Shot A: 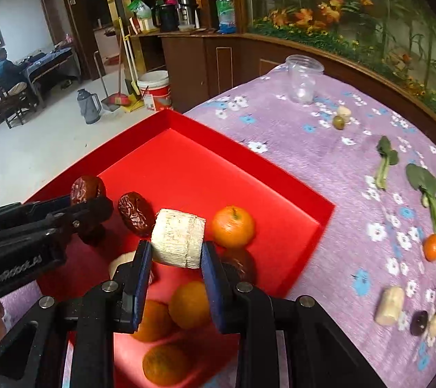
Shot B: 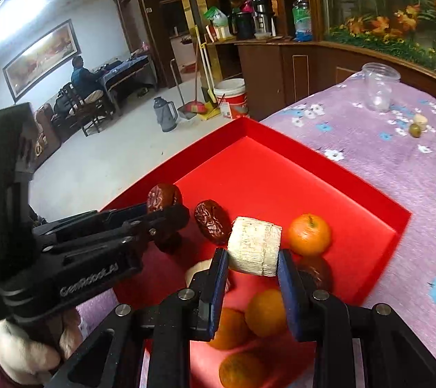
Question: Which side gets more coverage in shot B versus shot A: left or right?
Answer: Left.

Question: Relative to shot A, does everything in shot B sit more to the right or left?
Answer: Right.

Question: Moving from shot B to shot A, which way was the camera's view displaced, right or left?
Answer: Right.

